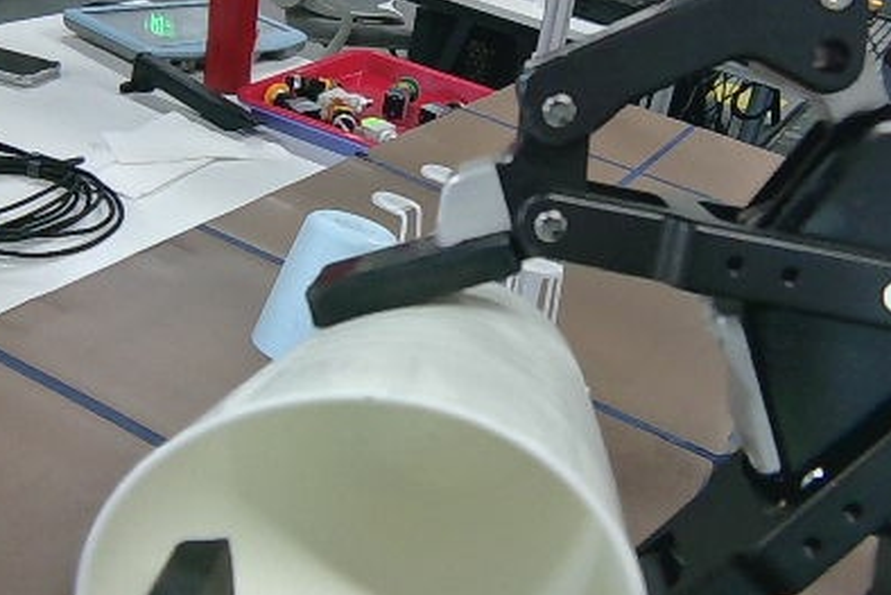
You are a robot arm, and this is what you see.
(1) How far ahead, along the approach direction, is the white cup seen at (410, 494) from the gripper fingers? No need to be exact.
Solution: Roughly 2 centimetres.
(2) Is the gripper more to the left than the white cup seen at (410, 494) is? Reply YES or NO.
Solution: NO.
